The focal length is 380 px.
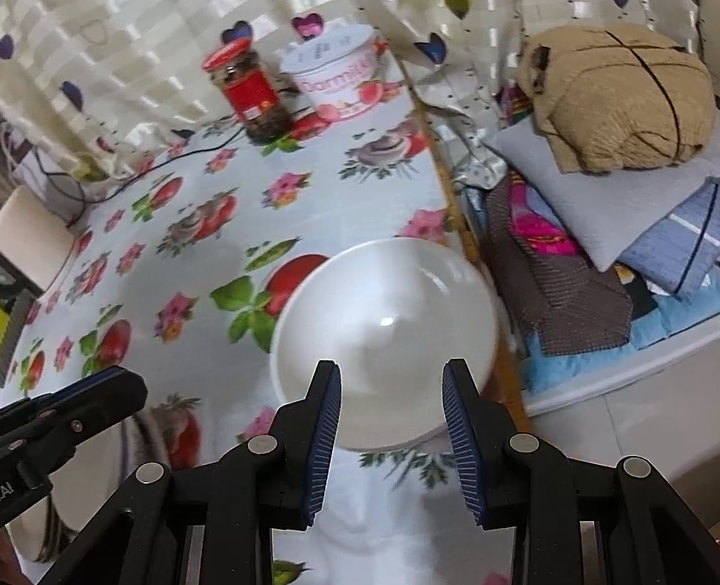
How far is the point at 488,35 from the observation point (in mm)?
435

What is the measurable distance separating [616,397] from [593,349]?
379mm

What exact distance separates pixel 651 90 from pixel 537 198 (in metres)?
0.237

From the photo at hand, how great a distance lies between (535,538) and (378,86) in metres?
0.449

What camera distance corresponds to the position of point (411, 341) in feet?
0.627

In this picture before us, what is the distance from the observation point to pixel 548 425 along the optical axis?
0.717 metres

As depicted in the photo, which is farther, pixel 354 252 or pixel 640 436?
pixel 640 436

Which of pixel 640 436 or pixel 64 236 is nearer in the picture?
pixel 64 236

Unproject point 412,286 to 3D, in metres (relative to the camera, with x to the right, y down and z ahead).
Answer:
(0.027, -0.003, 0.196)

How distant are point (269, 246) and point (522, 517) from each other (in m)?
0.308

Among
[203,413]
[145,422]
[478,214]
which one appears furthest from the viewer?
[478,214]

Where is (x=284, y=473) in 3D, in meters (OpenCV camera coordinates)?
(-0.017, 0.039, 0.074)

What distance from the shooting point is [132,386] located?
13.8cm

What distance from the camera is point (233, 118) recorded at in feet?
1.808

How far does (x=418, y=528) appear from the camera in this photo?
17.4 centimetres

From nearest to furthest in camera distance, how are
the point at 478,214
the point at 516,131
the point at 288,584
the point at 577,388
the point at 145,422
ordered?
the point at 288,584 < the point at 145,422 < the point at 577,388 < the point at 516,131 < the point at 478,214

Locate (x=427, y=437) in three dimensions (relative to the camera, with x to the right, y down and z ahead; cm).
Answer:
(2.6, 5.9, 14.4)

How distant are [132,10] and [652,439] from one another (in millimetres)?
1230

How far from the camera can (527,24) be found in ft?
1.389

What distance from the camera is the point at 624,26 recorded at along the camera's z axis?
0.364m

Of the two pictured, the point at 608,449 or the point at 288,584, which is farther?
the point at 608,449

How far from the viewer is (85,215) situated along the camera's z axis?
2.125ft

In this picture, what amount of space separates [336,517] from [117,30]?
65.7 cm
